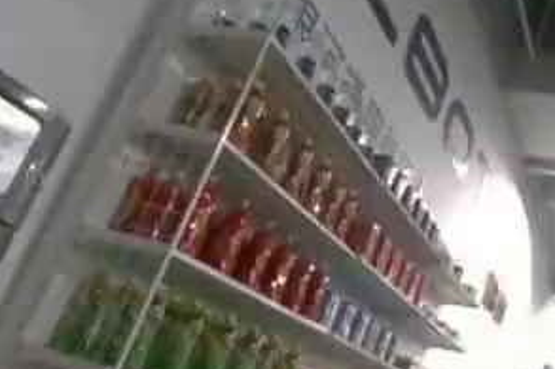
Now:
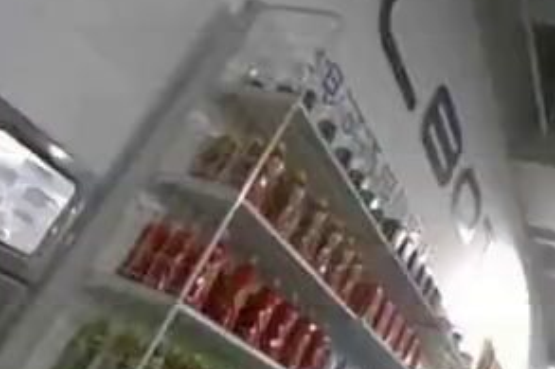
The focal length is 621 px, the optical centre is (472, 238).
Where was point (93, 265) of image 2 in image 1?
[85, 220]
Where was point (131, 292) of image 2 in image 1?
[125, 244]
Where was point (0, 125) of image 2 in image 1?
out of view
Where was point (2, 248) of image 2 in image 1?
out of view
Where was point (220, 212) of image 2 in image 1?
[205, 157]
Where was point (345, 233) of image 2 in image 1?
[335, 172]
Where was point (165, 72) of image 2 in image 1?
[133, 18]
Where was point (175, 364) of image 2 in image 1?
[177, 311]
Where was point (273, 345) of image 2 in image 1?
[273, 287]
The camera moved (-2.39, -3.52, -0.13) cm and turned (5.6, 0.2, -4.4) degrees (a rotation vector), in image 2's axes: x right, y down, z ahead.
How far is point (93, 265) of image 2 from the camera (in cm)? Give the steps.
Match in image 1: (85, 220)
Lens distortion: too large to triangulate
Depth by eye ≈ 139.4 cm
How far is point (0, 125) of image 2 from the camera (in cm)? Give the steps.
Match in image 1: out of view, so can't triangulate
Depth by eye ≈ 54.7 cm
